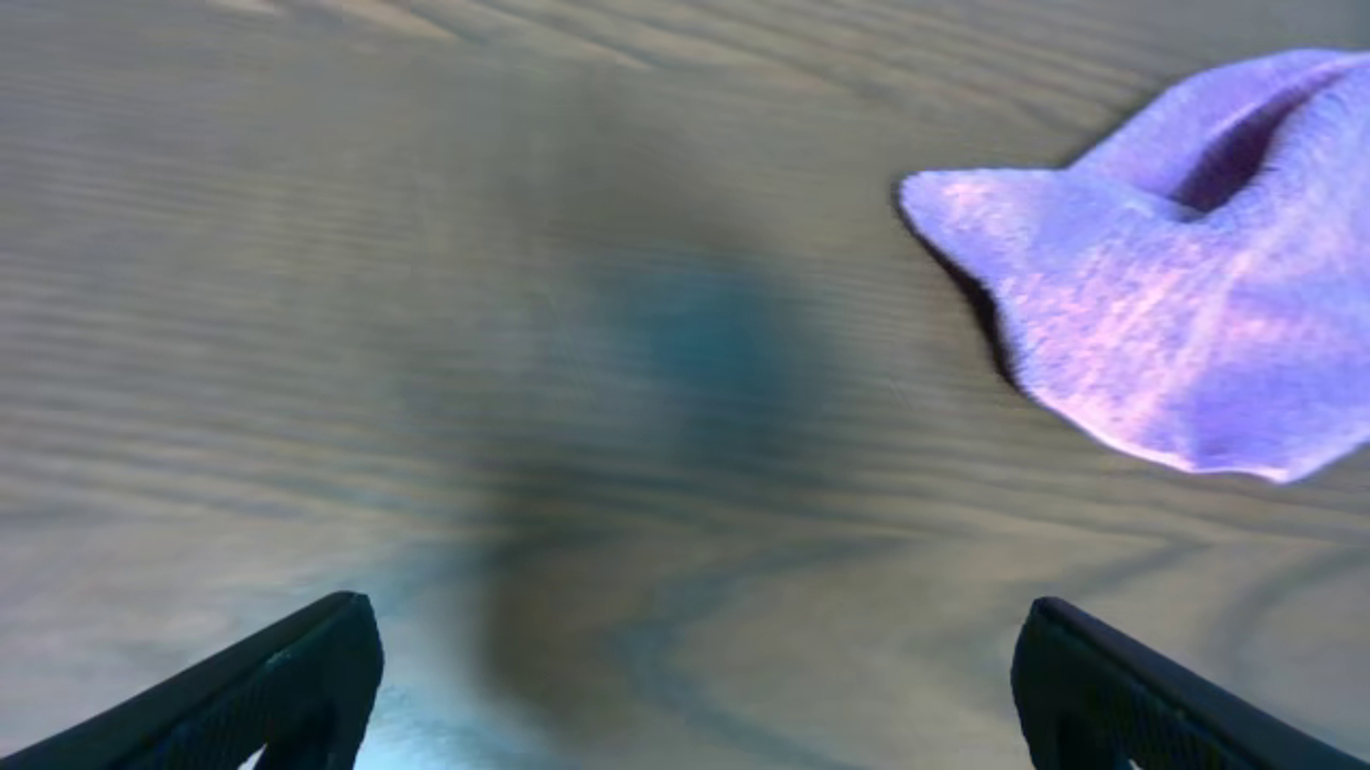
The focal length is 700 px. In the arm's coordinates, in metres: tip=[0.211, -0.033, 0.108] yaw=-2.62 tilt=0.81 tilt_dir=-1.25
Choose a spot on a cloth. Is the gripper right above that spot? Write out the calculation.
Cloth: pixel (1167, 257)
Going straight down, the gripper lands at: (603, 628)
Error right in the picture ≈ 0.191 m
Error up in the picture ≈ 0.126 m
Picture right, in the arm's axes = (cos(yaw), sin(yaw)) = (cos(-2.62), sin(-2.62)) = (-0.867, -0.498)
Picture up, in the arm's axes = (-sin(yaw), cos(yaw)) = (0.498, -0.867)
Move = error right × picture right + error up × picture up = 0.191 × (-0.867, -0.498) + 0.126 × (0.498, -0.867) = (-0.103, -0.204) m
Target = tip + move = (0.211, -0.033) + (-0.103, -0.204) = (0.108, -0.237) m
Distance to move = √((-0.103)² + (-0.204)²) = 0.229 m
Lined up (within 0.02 m)? 0.229 ≥ 0.02, so no
